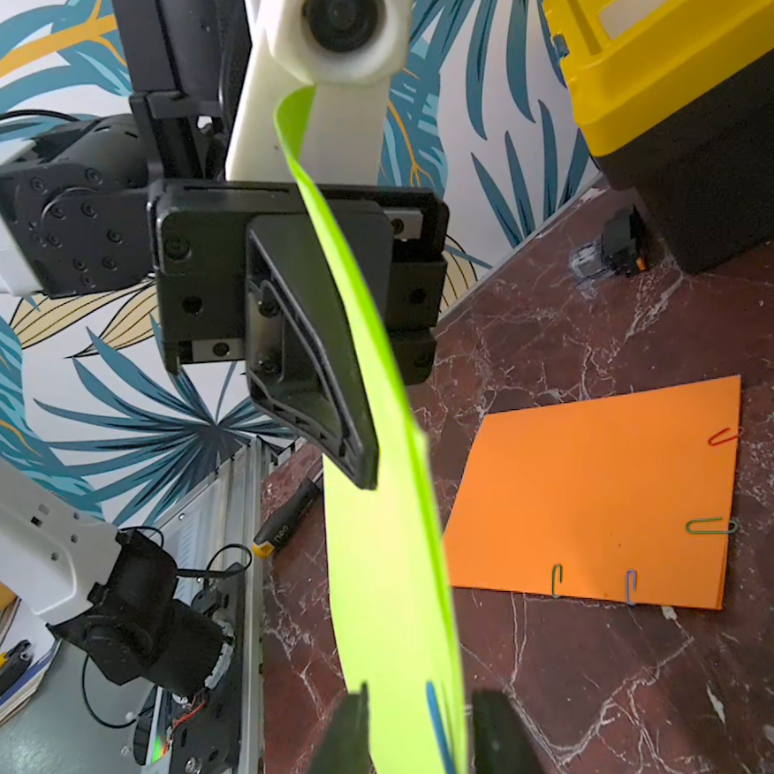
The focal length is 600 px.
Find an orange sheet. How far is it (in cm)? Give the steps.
Pixel: (587, 483)
Opposite edges: (585, 597), (596, 400)
Size in pixels = √((596 - 585)² + (597 - 400)²) = 197 px
Actual size ≈ 14.2 cm
Distance = focal length · actual size / size in pixels = 600 · 14.2 / 197 = 43.2 cm
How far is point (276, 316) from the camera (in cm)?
19.0
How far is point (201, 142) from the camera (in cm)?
27.7
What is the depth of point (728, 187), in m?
0.417
